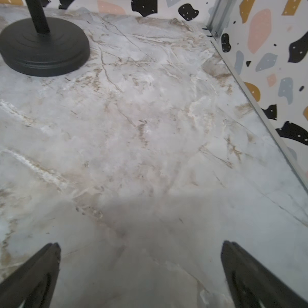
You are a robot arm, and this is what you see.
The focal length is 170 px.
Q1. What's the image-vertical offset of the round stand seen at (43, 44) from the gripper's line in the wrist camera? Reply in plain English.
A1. Estimate: 10.4 cm up.

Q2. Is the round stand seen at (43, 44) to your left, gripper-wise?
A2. Yes.

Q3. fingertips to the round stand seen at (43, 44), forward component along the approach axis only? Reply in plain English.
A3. Close to 18.3 cm.

